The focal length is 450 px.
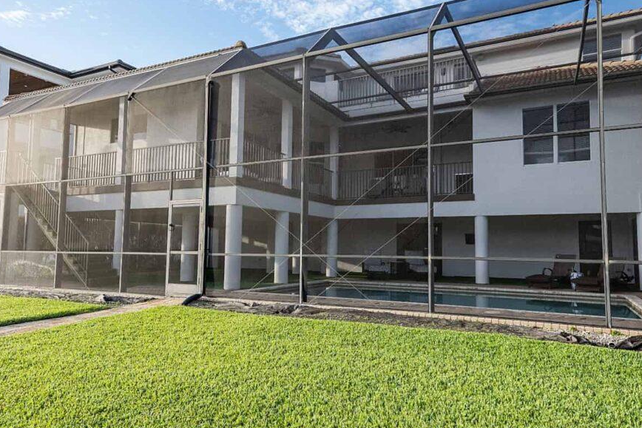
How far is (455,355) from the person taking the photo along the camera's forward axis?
393 cm

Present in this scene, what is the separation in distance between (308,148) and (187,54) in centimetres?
591

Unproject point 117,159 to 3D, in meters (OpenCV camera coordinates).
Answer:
(-4.34, -1.18, 9.78)

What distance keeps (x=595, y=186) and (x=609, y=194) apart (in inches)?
13.3

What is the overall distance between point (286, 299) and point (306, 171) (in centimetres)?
207

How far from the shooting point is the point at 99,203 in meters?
9.51

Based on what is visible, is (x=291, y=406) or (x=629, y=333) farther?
(x=629, y=333)

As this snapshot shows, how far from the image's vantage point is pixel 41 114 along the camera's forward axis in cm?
946

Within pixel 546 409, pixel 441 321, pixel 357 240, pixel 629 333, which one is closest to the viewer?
pixel 546 409

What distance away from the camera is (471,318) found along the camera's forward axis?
5.44 metres

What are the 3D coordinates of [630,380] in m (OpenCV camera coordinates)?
(2.26, 1.21, 3.17)

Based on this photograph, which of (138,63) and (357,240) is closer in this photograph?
(357,240)

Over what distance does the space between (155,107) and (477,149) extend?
734 cm

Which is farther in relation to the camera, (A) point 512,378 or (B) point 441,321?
(B) point 441,321

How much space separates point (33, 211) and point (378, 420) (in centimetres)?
911

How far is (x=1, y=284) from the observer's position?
30.6 ft

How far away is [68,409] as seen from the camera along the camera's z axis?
2.81 meters

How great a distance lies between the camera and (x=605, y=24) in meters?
6.87

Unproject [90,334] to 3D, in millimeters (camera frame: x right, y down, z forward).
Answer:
(-2478, 1302, 4939)

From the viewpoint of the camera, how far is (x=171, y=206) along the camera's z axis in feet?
26.3

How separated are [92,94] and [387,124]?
7703 mm

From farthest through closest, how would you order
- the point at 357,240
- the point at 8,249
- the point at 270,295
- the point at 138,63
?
the point at 138,63
the point at 357,240
the point at 8,249
the point at 270,295

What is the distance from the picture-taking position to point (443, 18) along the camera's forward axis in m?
6.30
